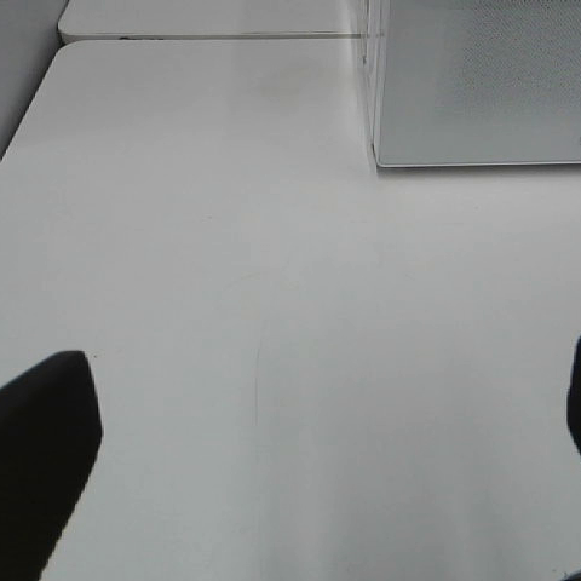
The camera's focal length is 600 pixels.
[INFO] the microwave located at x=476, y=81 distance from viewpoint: 46.7 cm
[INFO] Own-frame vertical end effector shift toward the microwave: Up
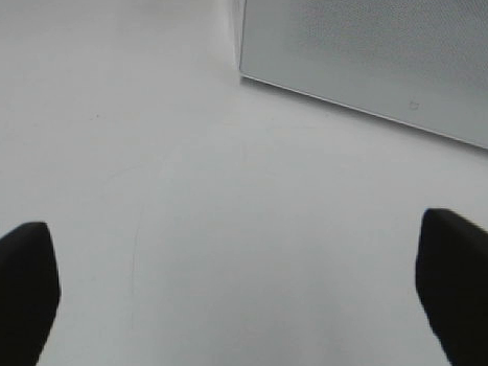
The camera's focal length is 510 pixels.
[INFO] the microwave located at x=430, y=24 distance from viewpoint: 40.2 cm
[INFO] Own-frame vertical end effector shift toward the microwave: Up
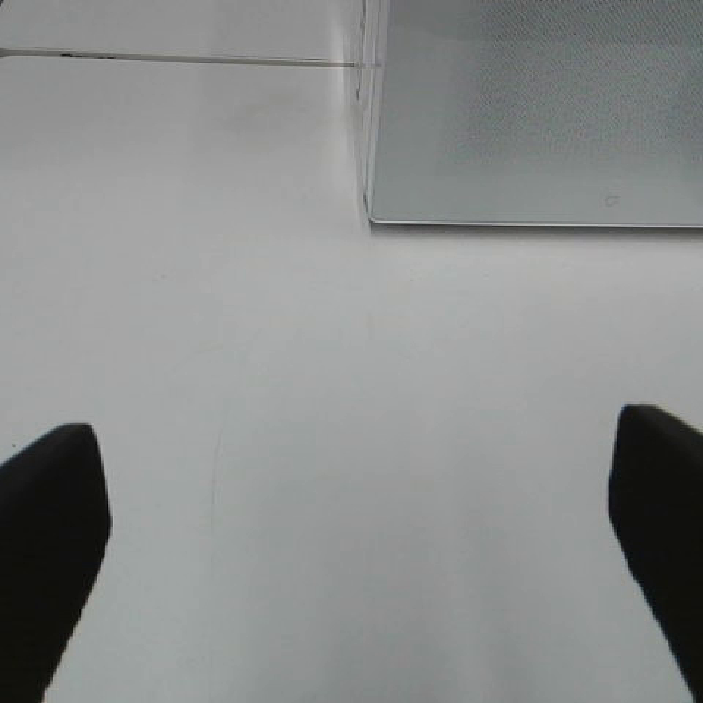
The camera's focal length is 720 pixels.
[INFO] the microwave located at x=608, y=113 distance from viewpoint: 46.6 cm
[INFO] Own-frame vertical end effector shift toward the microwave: Up
